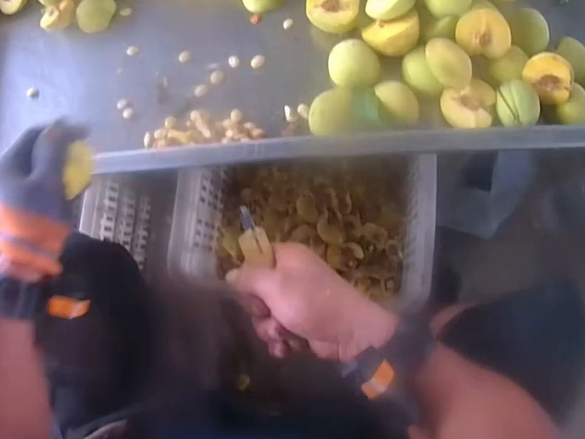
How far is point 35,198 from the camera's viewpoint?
33.8 cm

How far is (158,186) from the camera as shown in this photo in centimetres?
96.5

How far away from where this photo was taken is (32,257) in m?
0.35

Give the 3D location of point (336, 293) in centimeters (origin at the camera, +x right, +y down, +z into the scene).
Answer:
(3.6, 5.8, 37.9)

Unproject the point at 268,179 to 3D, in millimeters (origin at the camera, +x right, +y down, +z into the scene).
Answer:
(-44, -72, 867)

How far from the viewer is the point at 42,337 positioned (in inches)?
14.61

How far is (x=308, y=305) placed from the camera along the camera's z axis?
1.219 feet

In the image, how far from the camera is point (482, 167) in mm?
795

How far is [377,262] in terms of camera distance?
0.81m

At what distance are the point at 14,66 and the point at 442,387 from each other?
0.67 metres

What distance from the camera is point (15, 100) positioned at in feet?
1.88

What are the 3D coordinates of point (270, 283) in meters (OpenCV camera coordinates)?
(-0.017, 0.052, 0.387)

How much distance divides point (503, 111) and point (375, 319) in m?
0.27

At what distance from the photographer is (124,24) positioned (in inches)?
22.49
